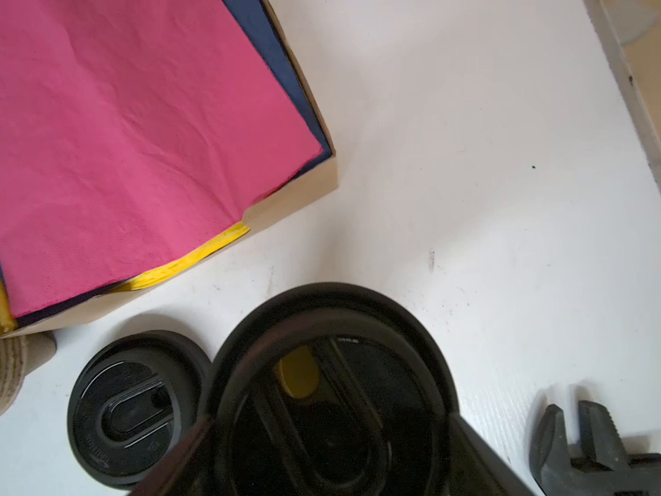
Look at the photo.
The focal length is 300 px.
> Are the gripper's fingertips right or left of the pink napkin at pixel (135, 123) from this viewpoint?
Right
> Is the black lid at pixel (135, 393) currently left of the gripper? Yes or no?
Yes
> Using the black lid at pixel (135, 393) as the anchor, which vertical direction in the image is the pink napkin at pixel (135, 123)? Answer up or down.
Up
